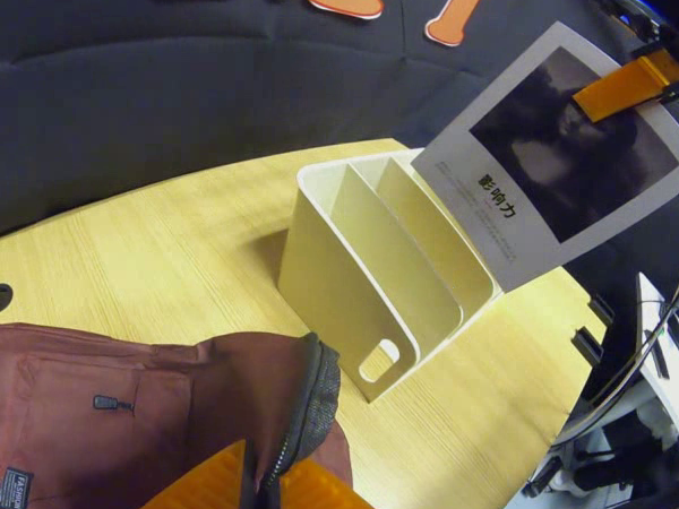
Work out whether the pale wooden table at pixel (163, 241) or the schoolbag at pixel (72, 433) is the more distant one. the pale wooden table
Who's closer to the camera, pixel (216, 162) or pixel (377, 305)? pixel (377, 305)
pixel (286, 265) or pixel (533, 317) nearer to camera pixel (286, 265)
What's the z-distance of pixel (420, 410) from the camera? 425 mm
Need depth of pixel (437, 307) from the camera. 402 mm
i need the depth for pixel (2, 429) 167 mm
